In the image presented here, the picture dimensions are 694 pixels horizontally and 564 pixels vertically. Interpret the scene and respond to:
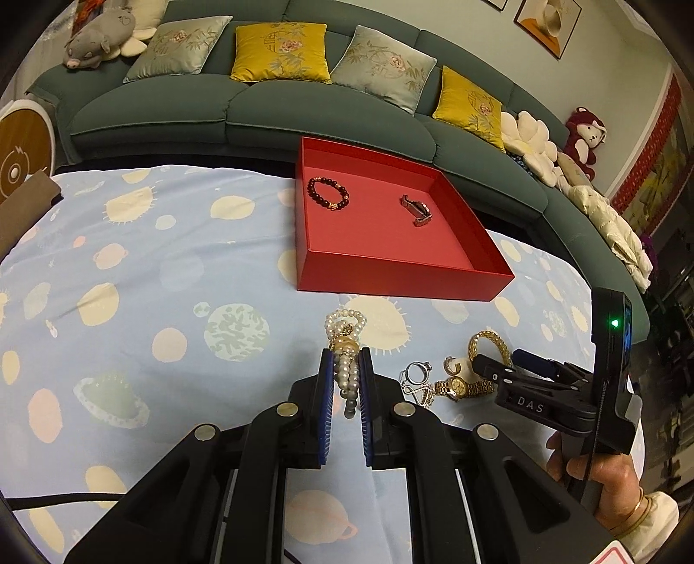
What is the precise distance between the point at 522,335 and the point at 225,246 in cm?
36.0

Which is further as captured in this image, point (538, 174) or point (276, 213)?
point (538, 174)

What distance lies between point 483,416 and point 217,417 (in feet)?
0.721

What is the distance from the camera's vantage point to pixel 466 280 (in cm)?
25.7

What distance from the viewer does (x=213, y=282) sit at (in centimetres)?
21.1

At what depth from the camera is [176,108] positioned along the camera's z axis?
1.836ft

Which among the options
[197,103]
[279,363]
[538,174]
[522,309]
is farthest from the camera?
[538,174]

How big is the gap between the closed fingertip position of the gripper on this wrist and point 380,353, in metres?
0.093

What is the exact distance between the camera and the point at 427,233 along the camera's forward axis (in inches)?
13.98

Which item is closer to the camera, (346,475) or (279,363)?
(346,475)

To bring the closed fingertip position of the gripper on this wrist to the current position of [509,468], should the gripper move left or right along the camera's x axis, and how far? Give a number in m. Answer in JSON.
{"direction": "right", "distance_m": 0.041}

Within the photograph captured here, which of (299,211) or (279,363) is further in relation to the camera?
(299,211)

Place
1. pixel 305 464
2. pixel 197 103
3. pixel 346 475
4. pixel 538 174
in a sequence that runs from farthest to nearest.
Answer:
pixel 538 174, pixel 197 103, pixel 346 475, pixel 305 464

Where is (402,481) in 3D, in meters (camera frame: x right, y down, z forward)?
(0.039, 0.135, 0.155)

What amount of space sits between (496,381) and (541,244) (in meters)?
1.228

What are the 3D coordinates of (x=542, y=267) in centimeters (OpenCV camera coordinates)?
(39.0, -5.0, 43.7)

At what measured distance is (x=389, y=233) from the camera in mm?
325

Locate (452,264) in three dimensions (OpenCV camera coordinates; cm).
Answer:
(13.3, -3.5, 32.8)

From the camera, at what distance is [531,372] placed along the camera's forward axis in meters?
0.252

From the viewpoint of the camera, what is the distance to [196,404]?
148mm

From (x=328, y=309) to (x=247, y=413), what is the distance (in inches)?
4.35

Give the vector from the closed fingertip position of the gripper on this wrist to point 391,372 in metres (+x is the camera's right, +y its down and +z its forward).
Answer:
(0.035, 0.031, 0.079)

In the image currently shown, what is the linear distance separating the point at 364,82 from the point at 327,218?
1.017 m

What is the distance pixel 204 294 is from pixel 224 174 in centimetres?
19.2

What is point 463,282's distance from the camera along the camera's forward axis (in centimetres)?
25.9

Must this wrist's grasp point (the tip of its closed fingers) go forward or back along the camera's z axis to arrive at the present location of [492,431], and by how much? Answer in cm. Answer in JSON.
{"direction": "back", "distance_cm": 7.0}

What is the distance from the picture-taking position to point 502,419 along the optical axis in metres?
0.207
